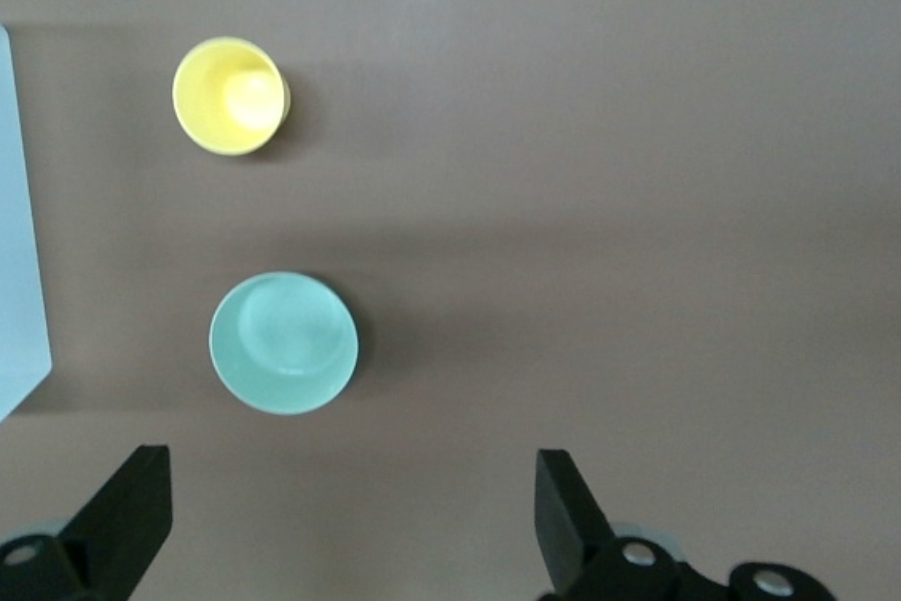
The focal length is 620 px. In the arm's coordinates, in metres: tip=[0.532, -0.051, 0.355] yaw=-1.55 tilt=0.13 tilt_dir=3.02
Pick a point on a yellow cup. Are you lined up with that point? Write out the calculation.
Yellow cup: at (233, 99)
Where the gripper would land: (390, 204)
Error right in the image ≈ -0.123 m
Error up in the image ≈ 0.090 m
Image right, in the arm's axes = (cos(yaw), sin(yaw)) = (cos(-1.55), sin(-1.55)) = (0.021, -1.000)
Image up, in the arm's axes = (-sin(yaw), cos(yaw)) = (1.000, 0.021)
Move = error right · image right + error up · image up = -0.123 · (0.021, -1.000) + 0.090 · (1.000, 0.021) = (0.087, 0.125) m
Goal = tip + move = (0.532, -0.051) + (0.087, 0.125) = (0.619, 0.074) m
Distance to move = √(0.087² + 0.125²) = 0.152 m
Lined up (within 0.02 m)? 0.152 ≥ 0.02, so no
